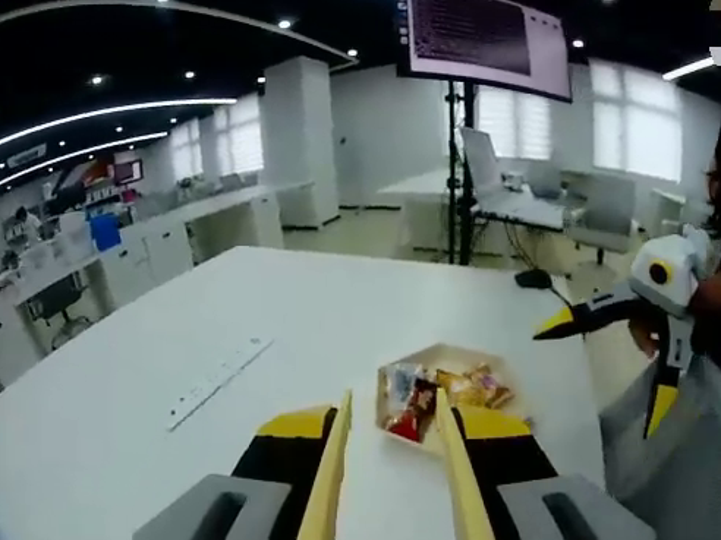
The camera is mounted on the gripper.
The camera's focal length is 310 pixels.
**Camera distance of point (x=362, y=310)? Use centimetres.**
66.3 cm.

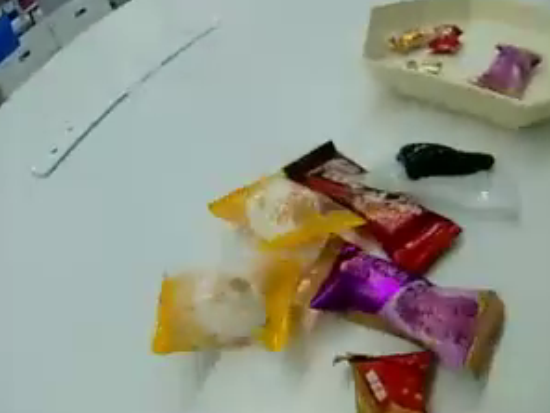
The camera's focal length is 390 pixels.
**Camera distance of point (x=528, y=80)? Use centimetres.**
24.0 cm.

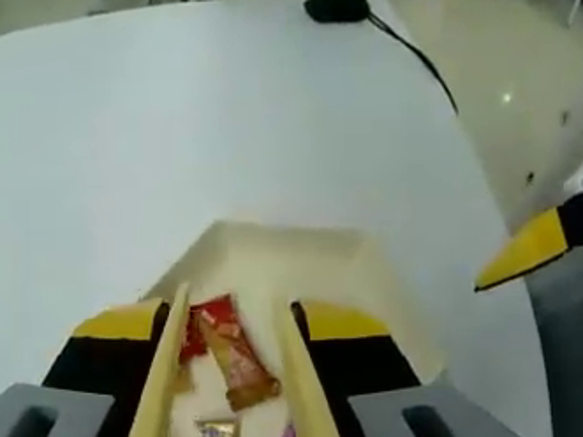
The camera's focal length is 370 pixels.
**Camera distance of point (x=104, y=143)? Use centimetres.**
35.1 cm.

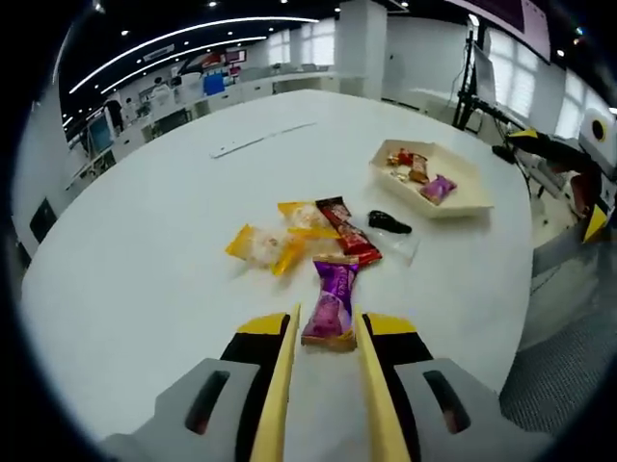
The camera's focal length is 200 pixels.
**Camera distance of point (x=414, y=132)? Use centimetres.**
47.8 cm.

